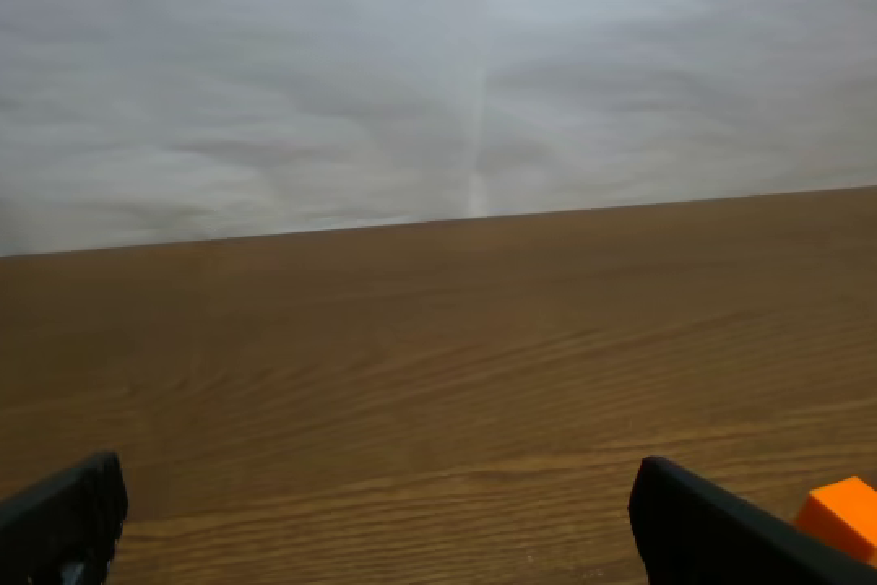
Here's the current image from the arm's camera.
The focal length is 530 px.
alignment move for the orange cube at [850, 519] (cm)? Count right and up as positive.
(19.3, -10.3)

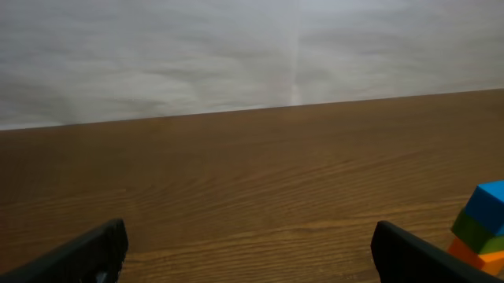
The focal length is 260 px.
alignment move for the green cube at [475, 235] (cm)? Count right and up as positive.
(19.0, -9.0)

